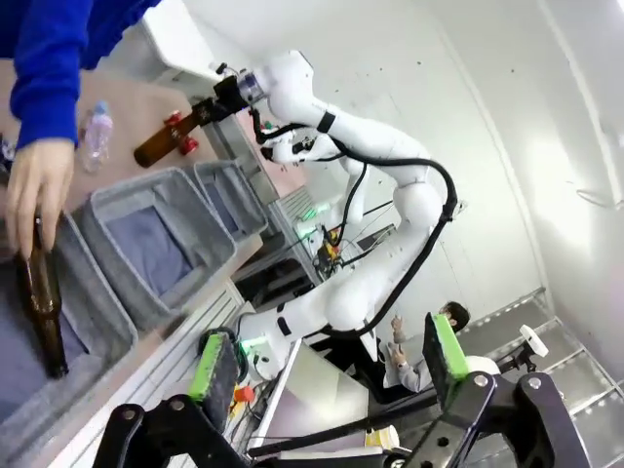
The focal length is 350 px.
### Please compute the straight-line distance between the point at [204, 56] and the point at [237, 81]. [feet] Digits only.
2.8

### How much farther into the scene does the point at [237, 81] lie than the point at [447, 427] (feet)? Digits only.
2.4

### I need to know which of the point at [534, 164] and the point at [156, 57] is farther from the camera.
point at [534, 164]

